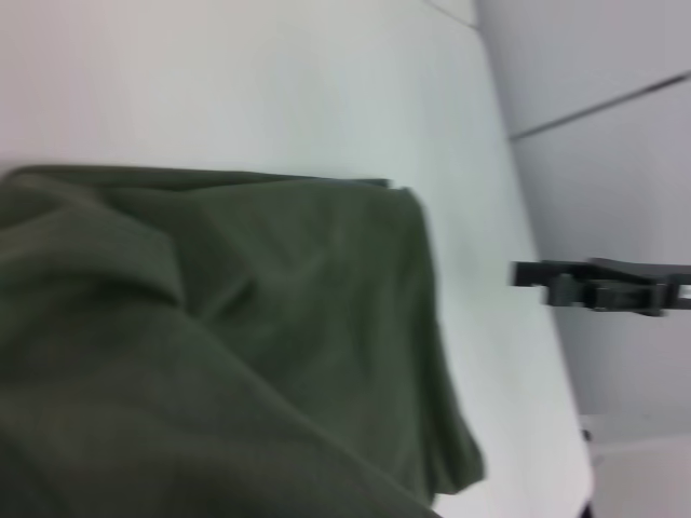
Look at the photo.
deeper of the spot at (69, 204) and the spot at (633, 81)	The spot at (633, 81)
distance from the spot at (69, 204) to the spot at (100, 307)	2 inches
depth to the spot at (390, 138)	21 inches
